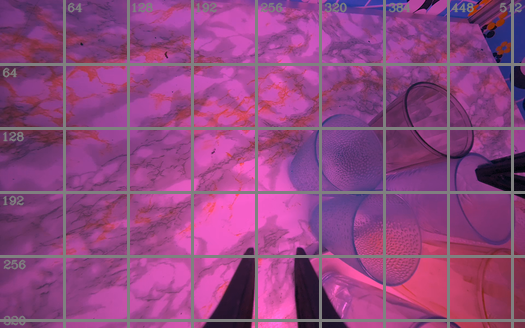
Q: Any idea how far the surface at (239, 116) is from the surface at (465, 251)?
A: My estimate is 11.8in.
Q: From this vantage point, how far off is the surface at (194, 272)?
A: The surface at (194, 272) sits about 8.8in away.
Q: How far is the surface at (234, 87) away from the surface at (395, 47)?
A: Somewhere around 15.0in.
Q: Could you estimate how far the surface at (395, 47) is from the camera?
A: Looks like 16.5in.
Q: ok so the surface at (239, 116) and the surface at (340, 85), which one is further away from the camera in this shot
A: That would be the surface at (340, 85).
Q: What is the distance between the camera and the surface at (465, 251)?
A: About 7.1in.
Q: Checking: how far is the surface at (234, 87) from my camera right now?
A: The camera is 11.6in from the surface at (234, 87).
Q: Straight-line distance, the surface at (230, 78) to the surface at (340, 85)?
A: Approximately 8.0in.
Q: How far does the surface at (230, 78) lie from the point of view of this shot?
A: Maybe 11.7in.
